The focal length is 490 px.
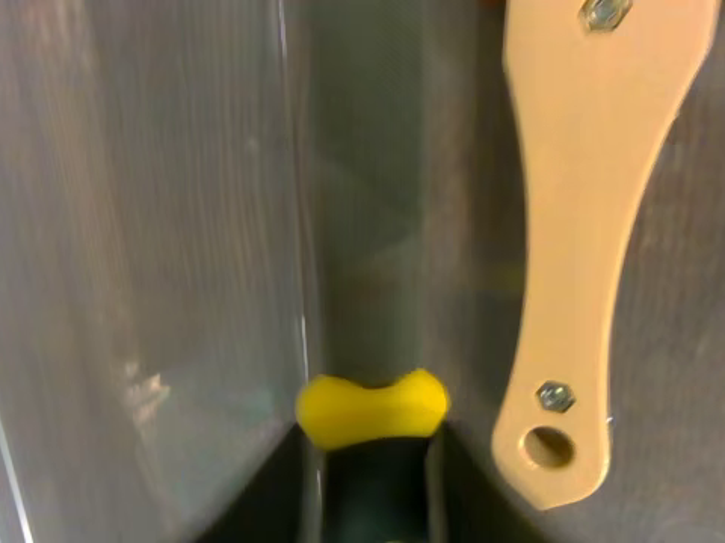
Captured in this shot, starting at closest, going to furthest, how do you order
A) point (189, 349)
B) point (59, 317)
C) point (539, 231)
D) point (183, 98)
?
point (539, 231), point (183, 98), point (189, 349), point (59, 317)

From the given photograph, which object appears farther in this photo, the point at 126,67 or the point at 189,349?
the point at 189,349

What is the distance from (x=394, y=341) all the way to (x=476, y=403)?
0.095 feet

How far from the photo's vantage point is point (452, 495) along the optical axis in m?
0.066

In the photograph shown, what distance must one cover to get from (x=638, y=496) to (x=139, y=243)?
0.578 ft

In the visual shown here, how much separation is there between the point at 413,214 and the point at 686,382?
78 millimetres

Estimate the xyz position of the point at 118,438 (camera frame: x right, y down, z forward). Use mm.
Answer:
(-107, 73, 216)

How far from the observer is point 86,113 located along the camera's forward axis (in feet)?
0.569

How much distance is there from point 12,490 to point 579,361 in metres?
0.308

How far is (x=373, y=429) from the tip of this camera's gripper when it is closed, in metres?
0.015

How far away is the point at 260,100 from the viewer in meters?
0.143

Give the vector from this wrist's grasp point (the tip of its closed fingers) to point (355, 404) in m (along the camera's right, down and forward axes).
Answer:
(-0.003, -0.011, -0.011)

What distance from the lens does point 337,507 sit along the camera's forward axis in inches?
3.10

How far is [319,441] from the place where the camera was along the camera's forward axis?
0.082 metres

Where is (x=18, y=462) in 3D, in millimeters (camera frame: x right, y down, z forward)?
(-180, 100, 259)

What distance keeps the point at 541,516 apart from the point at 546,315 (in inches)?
2.86

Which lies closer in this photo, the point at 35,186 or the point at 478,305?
the point at 478,305

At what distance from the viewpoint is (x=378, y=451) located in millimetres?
81

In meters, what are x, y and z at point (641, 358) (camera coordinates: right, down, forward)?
(0.068, 0.021, 0.117)

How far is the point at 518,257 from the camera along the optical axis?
12.3cm

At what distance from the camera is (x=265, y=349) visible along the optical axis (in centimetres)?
16.7

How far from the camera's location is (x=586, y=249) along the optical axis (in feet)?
0.317

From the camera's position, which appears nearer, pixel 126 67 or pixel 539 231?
pixel 539 231

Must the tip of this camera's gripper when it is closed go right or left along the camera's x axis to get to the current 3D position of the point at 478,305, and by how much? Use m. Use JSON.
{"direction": "right", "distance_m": 0.029}

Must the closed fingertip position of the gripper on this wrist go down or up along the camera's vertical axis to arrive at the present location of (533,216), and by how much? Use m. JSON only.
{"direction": "up", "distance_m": 0.045}

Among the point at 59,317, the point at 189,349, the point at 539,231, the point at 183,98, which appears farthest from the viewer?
the point at 59,317

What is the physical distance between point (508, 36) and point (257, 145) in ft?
0.264
